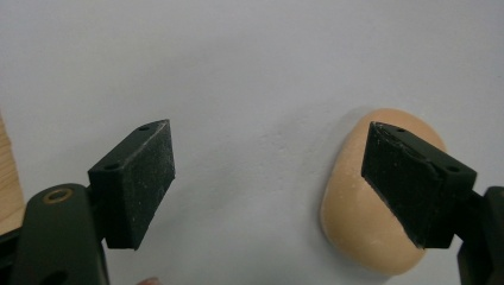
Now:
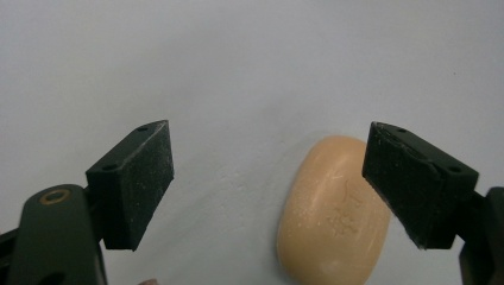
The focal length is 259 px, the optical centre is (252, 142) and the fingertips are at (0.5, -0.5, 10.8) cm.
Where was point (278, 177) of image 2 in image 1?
[322, 145]
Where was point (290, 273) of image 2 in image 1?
[336, 240]
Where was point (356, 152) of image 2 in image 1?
[411, 125]
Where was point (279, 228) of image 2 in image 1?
[326, 192]
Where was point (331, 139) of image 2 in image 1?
[381, 112]
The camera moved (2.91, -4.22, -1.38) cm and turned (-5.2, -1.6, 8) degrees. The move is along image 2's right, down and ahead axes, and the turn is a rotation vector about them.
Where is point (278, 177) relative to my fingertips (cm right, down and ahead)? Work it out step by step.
Same point in image 1: (322, 145)
Lens distortion: small
With the camera's turn undone = (322, 145) rotated by (5.2, 1.6, -8) degrees = (328, 111)
Parallax in y = 111 - 177 = -66 px
Pixels from centre = 111 - 142 = -31 px
Depth = (focal length * move down - pixels from centre * move ahead) / parallax = (259 * (-4.22) - (-31) * (-1.38)) / (-66) = (-1092.98 - 42.78) / (-66) = -1135.76 / (-66) = 17.2 cm
Right of the camera = (x - centre x) * depth / focal length = (278 - 252) * 17.2 / 259 = 1.7 cm
Down from the camera = (y - centre y) * depth / focal length = (177 - 142) * 17.2 / 259 = 2.3 cm
Offset = (right, down, depth) - fingertips = (1.7, 2.3, 17.2) - (0.5, -0.5, 10.8) = (1.2, 2.8, 6.4) cm
If I closed now, would that point be between the fingertips? no
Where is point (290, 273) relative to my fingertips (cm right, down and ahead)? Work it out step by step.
Same point in image 1: (336, 240)
Lens distortion: small
With the camera's turn undone = (336, 240) rotated by (5.2, 1.6, -8) degrees = (353, 202)
Parallax in y = 202 - 273 = -71 px
Pixels from centre = 202 - 142 = 60 px
Depth = (focal length * move down - pixels from centre * move ahead) / parallax = (259 * (-4.22) - 60 * (-1.38)) / (-71) = (-1092.98 - (-82.8)) / (-71) = -1010.18 / (-71) = 14.2 cm
Right of the camera = (x - centre x) * depth / focal length = (290 - 252) * 14.2 / 259 = 2.1 cm
Down from the camera = (y - centre y) * depth / focal length = (273 - 142) * 14.2 / 259 = 7.2 cm
Offset = (right, down, depth) - fingertips = (2.1, 7.2, 14.2) - (0.5, -0.5, 10.8) = (1.6, 7.7, 3.4) cm
If I closed now, would that point be between the fingertips? no
